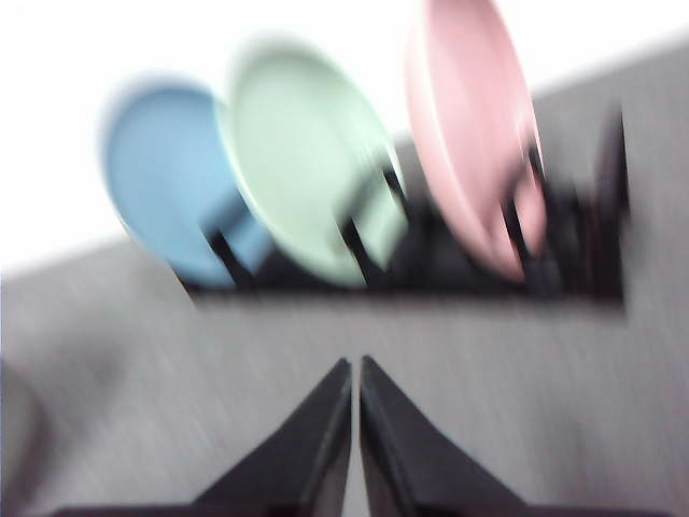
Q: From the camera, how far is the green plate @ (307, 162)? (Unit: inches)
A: 16.5
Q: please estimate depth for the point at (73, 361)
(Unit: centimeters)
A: 50.7
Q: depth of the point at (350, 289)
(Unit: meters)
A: 0.403
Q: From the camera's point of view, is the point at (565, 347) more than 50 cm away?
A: No.
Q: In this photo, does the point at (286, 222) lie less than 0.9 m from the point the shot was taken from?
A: Yes.
